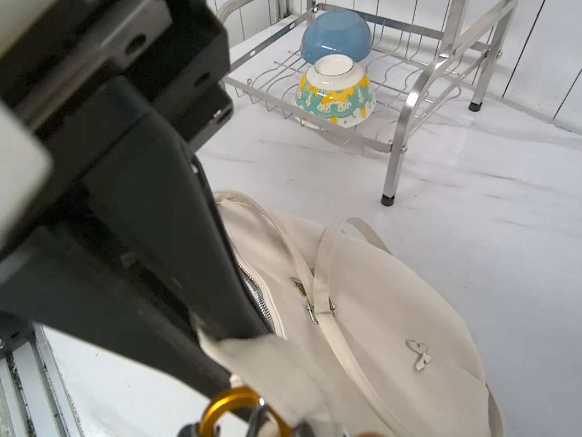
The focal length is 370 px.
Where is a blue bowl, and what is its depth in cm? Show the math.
Position in the image: (338, 32)
Edge pixels: (303, 37), (370, 35)
Size in pixels = √((370 − 303)² + (37 − 35)²) = 67 px
Physical size ≈ 10.2 cm
Depth = focal length × physical size / size in pixels = 370 × 10.2 / 67 = 56.3 cm
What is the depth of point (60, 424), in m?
0.380
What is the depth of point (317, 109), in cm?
49.8
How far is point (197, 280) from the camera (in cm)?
8.8
